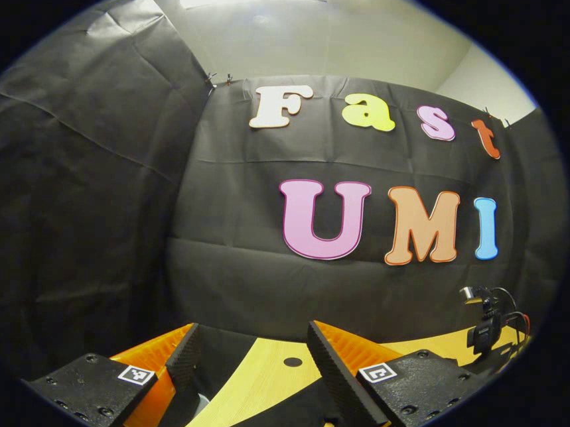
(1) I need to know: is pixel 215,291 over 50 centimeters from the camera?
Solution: Yes.
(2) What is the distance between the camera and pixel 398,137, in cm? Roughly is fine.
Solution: 74
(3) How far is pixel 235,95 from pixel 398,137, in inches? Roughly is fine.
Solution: 32
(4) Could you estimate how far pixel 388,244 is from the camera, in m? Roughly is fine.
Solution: 0.67
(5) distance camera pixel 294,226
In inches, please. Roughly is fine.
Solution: 29
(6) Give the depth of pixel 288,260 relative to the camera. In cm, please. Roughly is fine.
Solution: 69
